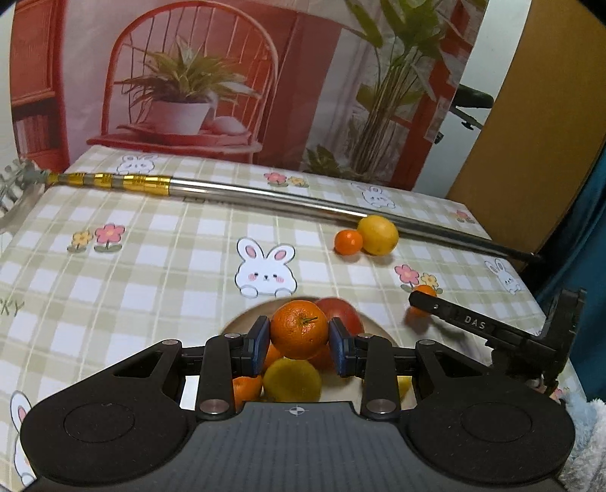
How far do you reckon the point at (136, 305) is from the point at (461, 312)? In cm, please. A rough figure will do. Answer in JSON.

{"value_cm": 36}

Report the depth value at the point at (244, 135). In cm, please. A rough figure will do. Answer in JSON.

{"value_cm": 72}

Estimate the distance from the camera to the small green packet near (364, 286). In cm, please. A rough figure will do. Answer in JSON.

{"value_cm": null}

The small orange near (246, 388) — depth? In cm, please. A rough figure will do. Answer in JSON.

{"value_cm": 20}

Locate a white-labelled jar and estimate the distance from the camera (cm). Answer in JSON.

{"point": null, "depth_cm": null}

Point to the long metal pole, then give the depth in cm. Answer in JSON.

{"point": [284, 198], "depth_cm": 44}

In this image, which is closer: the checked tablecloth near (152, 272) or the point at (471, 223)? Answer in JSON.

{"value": "checked tablecloth near (152, 272)"}

